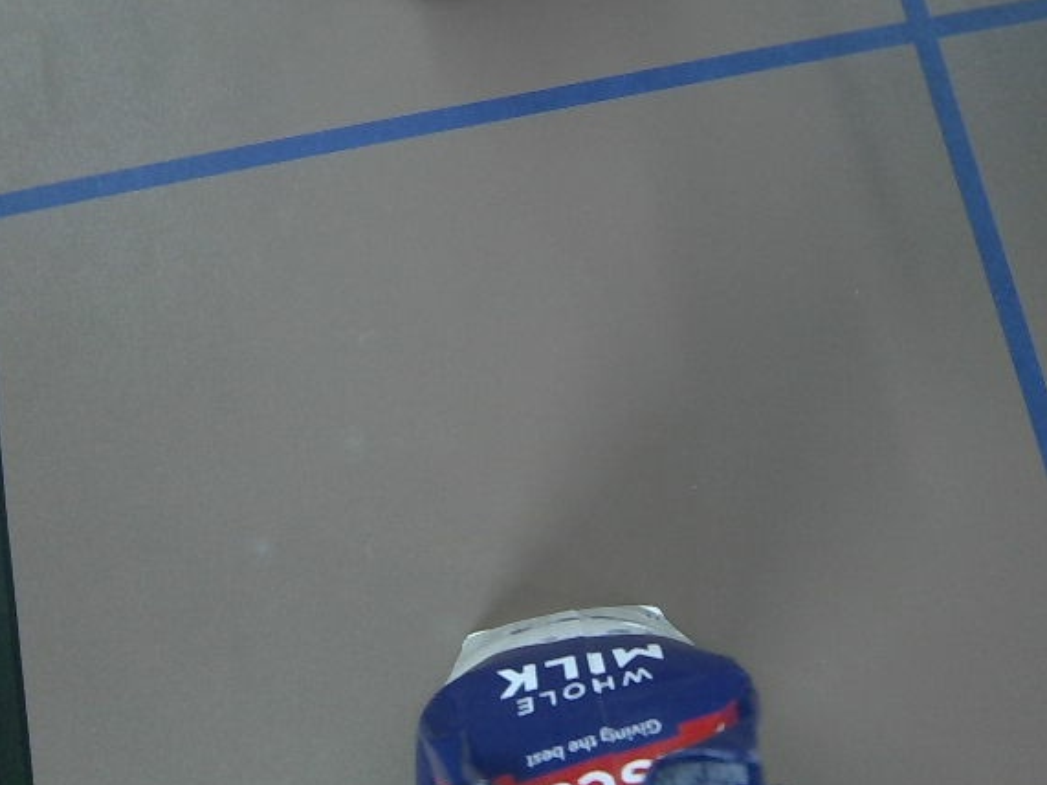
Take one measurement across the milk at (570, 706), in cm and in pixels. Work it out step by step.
Real size ≈ 7.5 cm
Edges: (426, 706), (758, 706)
Apparent size = 758 − 426 = 332 px
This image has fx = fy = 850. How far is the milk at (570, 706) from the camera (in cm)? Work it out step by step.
Depth = focal length × real size / apparent size = 850 × 7.5 / 332 = 19.2 cm
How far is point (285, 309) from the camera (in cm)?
33.5
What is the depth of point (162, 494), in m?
0.32
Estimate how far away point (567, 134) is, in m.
0.35
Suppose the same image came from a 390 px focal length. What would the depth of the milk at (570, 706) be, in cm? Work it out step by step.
Depth = focal length × real size / apparent size = 390 × 7.5 / 332 = 8.8 cm
